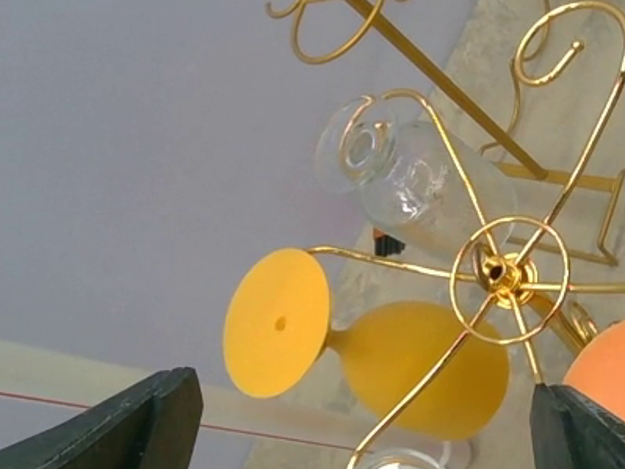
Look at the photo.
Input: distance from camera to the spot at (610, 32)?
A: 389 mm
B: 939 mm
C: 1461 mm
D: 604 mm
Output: D: 604 mm
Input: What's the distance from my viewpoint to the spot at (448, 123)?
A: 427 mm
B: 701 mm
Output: B: 701 mm
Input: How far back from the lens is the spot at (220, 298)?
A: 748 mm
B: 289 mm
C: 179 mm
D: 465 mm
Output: A: 748 mm
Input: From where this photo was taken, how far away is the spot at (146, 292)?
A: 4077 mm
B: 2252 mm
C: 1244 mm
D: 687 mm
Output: D: 687 mm
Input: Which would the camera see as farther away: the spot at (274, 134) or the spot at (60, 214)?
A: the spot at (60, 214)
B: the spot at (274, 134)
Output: B: the spot at (274, 134)
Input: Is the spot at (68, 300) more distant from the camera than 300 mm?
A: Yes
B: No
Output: A: Yes
